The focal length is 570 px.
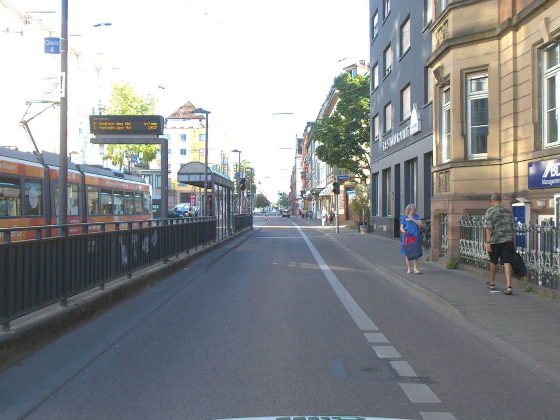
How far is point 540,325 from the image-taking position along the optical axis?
757 cm

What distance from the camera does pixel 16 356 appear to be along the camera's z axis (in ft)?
17.0

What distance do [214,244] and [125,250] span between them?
36.1 feet

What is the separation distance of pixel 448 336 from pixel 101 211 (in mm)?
20133

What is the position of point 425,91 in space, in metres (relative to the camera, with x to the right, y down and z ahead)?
(5.44, -4.24, 21.03)

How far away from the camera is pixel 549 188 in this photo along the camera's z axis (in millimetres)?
11542

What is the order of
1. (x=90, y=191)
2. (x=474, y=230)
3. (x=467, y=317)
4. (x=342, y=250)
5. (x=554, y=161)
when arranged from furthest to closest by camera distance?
(x=90, y=191), (x=342, y=250), (x=474, y=230), (x=554, y=161), (x=467, y=317)

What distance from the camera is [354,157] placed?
46964 mm

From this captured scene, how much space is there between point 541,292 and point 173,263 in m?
7.77

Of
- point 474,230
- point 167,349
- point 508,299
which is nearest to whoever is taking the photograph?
point 167,349

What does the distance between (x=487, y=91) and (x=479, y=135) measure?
3730 mm

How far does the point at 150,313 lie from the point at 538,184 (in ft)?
27.8

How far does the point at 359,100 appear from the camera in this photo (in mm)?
42207

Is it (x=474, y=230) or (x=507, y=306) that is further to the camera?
(x=474, y=230)

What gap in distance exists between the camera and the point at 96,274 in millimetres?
7761

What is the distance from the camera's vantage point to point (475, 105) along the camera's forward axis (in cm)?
1676

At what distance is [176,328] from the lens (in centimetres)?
759

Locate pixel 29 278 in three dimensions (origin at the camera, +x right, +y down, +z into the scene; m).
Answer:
(-2.51, 0.65, 5.71)

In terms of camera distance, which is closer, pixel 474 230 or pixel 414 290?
pixel 414 290

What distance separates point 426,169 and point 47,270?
55.7 ft

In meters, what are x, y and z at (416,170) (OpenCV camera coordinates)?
(5.68, -1.56, 23.39)

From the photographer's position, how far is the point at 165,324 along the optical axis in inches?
308

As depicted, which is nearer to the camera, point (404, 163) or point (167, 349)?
point (167, 349)
